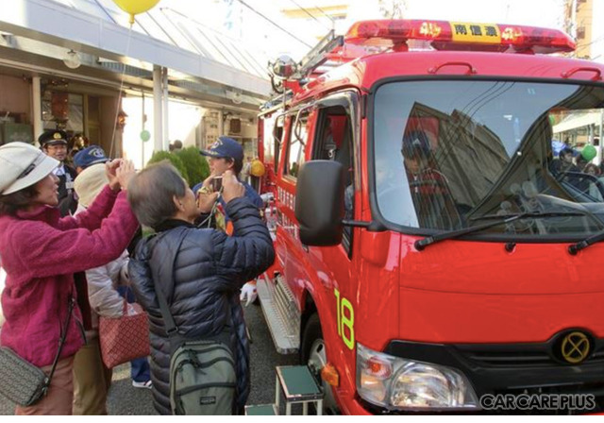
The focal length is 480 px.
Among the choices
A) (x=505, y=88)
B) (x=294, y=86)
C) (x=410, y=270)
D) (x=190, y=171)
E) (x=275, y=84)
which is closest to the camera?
(x=410, y=270)

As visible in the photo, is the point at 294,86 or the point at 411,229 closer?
the point at 411,229

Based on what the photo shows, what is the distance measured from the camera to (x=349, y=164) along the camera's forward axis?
272 centimetres

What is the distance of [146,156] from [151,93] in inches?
84.7

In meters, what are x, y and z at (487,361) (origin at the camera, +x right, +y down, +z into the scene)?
(0.78, 0.63, 2.03)

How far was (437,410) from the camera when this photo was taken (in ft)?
6.61

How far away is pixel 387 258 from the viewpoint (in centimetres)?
203

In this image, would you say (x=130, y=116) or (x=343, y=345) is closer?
(x=343, y=345)

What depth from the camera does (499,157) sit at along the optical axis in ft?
7.57

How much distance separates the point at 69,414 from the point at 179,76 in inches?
395

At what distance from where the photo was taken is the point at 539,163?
239 cm

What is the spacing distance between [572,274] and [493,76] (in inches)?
39.6

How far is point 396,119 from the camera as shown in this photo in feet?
7.50

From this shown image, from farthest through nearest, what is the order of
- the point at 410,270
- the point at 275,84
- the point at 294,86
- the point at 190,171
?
the point at 190,171 > the point at 275,84 > the point at 294,86 > the point at 410,270

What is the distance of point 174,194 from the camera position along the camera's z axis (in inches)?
79.9

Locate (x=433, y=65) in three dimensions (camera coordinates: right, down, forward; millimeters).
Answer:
(640, -709, 2350)

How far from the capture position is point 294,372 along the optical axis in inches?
110

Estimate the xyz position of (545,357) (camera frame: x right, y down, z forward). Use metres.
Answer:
(1.03, 0.62, 2.04)

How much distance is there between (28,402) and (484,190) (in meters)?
2.23

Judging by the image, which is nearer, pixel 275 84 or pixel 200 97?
pixel 275 84

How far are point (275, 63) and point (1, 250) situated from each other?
3359mm

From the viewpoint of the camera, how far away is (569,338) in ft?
6.66

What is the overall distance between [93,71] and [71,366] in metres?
9.72
